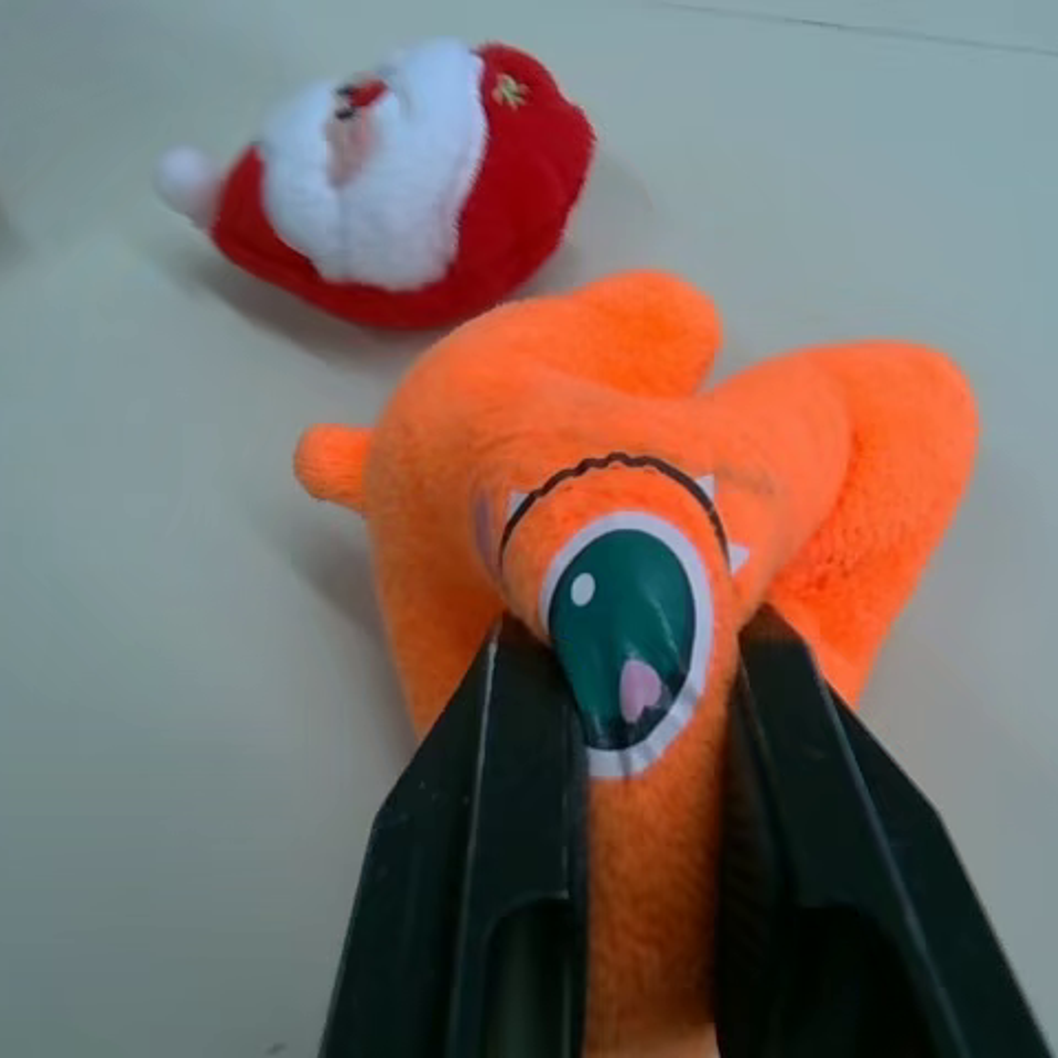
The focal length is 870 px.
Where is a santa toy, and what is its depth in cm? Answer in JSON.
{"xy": [404, 192], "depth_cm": 17.7}
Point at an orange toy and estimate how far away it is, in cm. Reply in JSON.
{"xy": [552, 474], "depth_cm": 7.9}
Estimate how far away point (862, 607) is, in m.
0.12
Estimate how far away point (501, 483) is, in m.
0.08
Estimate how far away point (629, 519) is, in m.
0.07
